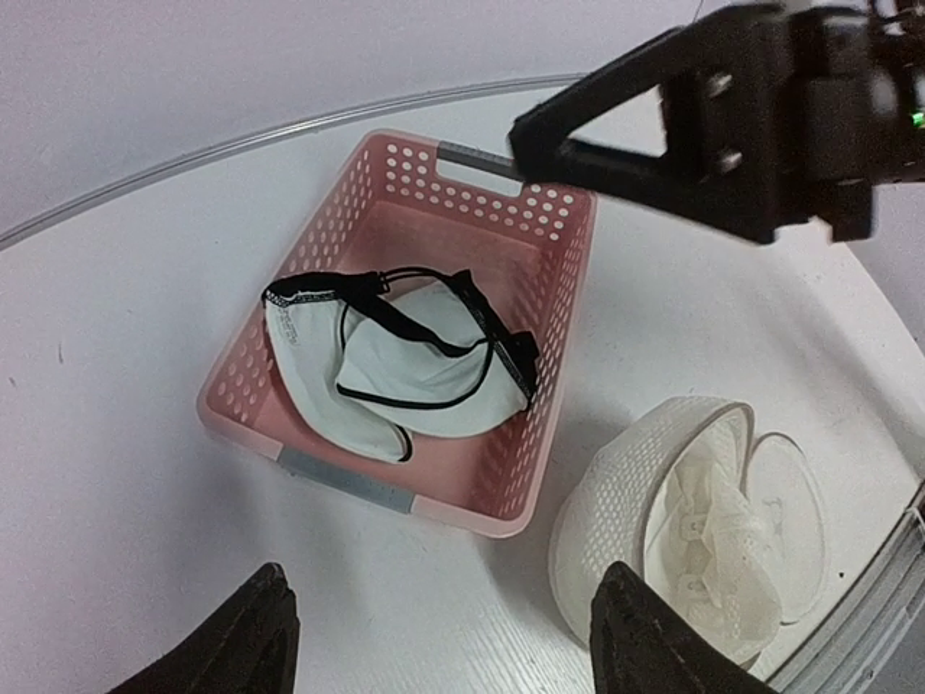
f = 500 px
How far does the hand need to go straight ahead to be even with the basket @ (x=486, y=466)?
=> 21.7cm
how far left-right is the basket @ (x=486, y=466) relative to the hand
=> 2.7cm right
